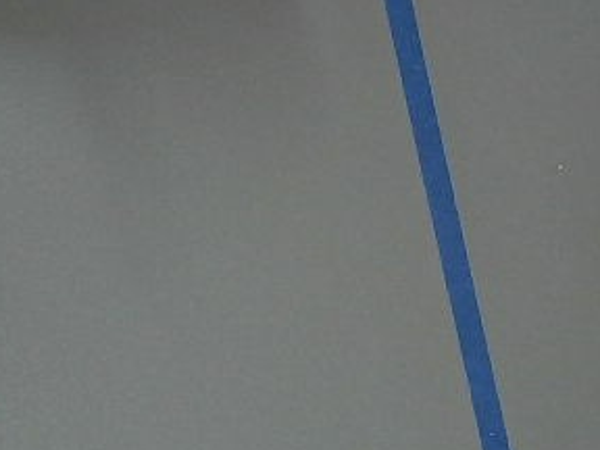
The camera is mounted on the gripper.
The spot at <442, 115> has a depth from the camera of 35 centimeters.
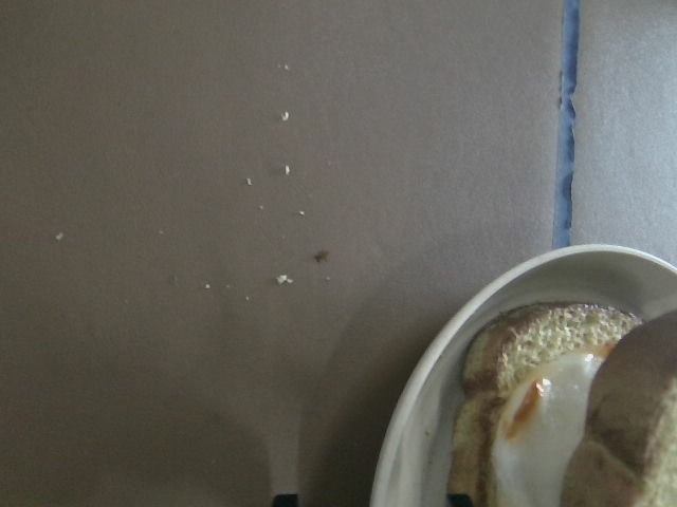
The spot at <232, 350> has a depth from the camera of 16 centimeters.
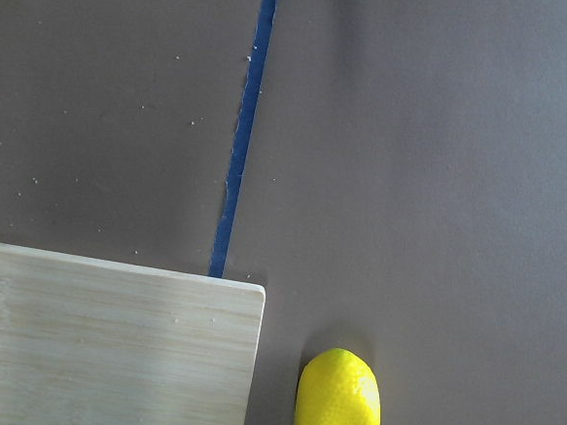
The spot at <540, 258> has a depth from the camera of 32 centimeters.
